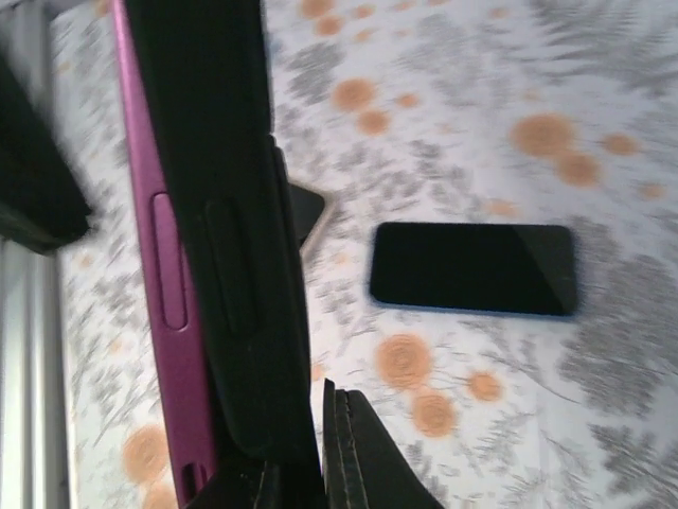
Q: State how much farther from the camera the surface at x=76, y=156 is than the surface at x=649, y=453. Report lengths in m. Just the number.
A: 0.194
